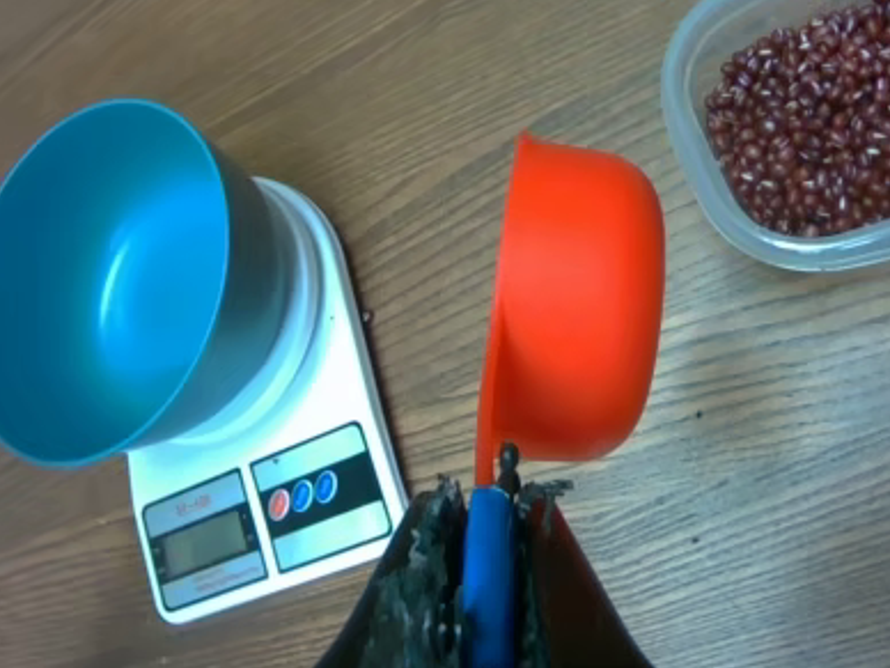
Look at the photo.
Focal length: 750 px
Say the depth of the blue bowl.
40.7cm
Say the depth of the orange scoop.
11.8cm
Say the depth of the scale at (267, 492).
36.9cm
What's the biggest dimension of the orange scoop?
5.3cm
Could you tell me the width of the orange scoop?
2.7cm
